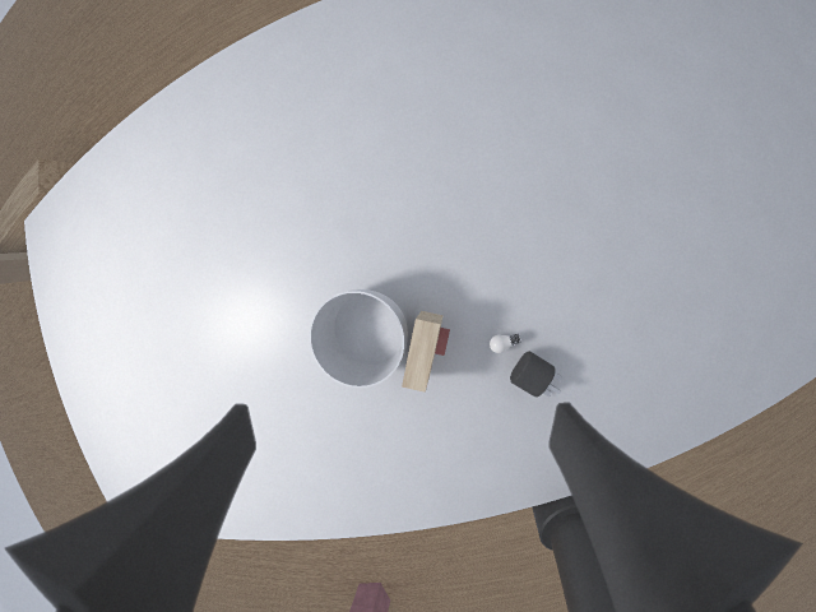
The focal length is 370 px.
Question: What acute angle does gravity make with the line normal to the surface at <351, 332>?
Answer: 0 degrees

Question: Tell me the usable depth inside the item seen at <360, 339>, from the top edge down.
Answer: 2 inches

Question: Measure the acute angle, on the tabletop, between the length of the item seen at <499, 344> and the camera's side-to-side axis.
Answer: 16 degrees

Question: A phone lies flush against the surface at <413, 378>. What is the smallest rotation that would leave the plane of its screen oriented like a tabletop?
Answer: 0 degrees

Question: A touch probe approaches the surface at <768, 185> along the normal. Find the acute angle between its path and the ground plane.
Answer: 90 degrees

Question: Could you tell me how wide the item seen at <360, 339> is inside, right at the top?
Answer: 4 inches

